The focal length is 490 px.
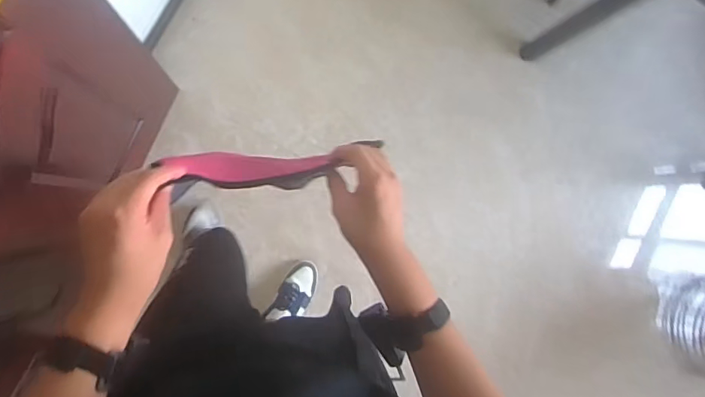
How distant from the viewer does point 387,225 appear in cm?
52.8

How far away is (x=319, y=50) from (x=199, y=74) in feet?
1.293

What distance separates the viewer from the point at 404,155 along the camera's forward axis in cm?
171.0

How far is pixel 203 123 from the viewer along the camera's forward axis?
1.534 meters

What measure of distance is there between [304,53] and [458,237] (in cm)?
84.6

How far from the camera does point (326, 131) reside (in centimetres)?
162.3

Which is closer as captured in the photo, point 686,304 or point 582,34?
point 582,34

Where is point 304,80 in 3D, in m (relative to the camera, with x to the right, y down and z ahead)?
(-0.156, -0.387, 1.592)

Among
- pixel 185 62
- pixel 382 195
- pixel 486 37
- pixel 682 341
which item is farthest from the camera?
pixel 682 341

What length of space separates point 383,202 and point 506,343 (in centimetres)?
151.0

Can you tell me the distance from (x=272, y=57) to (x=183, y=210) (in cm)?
56.8

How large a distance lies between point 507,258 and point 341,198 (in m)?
1.419

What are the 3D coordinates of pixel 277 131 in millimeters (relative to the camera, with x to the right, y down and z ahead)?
(-247, -219, 1605)

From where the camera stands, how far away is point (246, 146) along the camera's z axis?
1547mm

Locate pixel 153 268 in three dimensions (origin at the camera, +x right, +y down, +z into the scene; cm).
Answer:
(-19.4, 6.8, 47.5)

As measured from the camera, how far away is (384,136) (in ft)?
5.426

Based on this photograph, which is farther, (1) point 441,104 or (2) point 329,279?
(1) point 441,104

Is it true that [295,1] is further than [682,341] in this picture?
No

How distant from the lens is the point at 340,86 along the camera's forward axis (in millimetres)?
1614

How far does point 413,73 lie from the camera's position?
5.504 ft

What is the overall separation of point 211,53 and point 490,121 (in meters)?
0.999

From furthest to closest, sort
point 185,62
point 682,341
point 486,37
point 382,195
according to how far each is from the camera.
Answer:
1. point 682,341
2. point 486,37
3. point 185,62
4. point 382,195

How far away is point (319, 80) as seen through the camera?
1.601 meters
